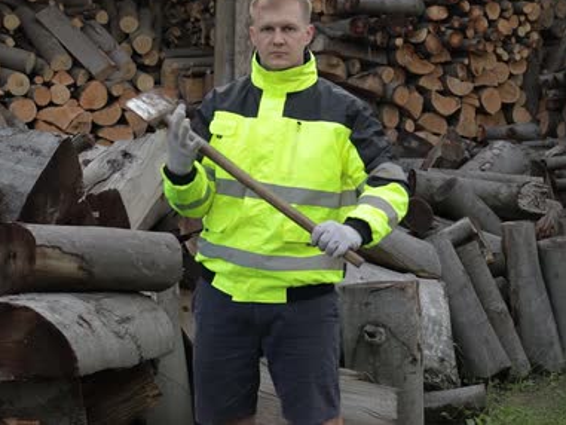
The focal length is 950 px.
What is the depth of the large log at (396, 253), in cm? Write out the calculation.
Edges: (362, 250), (441, 276)
Real size ≈ 41.3 cm
Apparent size = √((441 - 362)² + (276 - 250)²) = 83 px
Depth = focal length · real size / apparent size = 950 · 41.3 / 83 = 472.7 cm
